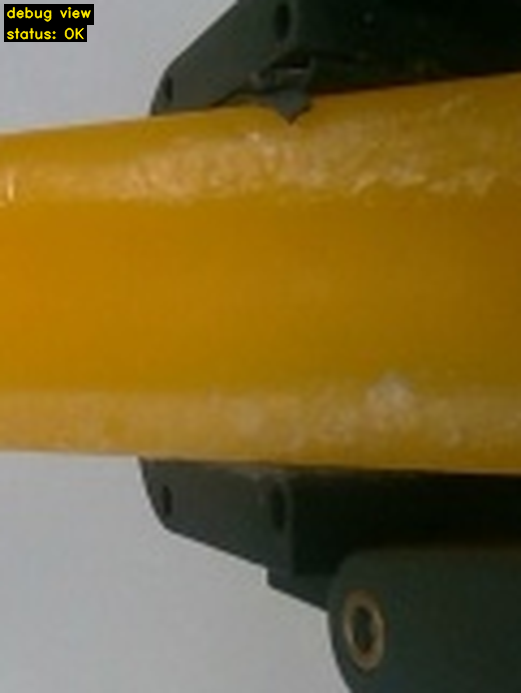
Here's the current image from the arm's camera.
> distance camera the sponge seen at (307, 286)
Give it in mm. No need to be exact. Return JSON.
{"result_mm": 80}
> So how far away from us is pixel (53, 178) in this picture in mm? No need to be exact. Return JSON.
{"result_mm": 90}
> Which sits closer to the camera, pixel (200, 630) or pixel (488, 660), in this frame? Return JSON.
{"result": "pixel (488, 660)"}
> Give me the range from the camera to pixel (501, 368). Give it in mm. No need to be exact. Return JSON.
{"result_mm": 74}
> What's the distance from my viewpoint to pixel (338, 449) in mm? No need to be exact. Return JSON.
{"result_mm": 79}
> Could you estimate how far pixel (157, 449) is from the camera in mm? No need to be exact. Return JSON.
{"result_mm": 86}
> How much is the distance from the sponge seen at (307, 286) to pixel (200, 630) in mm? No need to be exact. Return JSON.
{"result_mm": 153}
